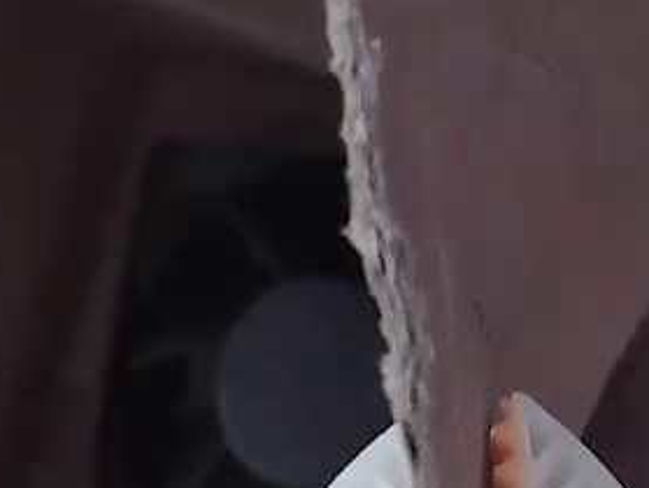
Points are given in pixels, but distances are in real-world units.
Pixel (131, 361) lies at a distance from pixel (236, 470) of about 3.3 centimetres.
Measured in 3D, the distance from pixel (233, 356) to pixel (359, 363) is 2.6 centimetres.
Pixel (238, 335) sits 25.3 centimetres from the camera.
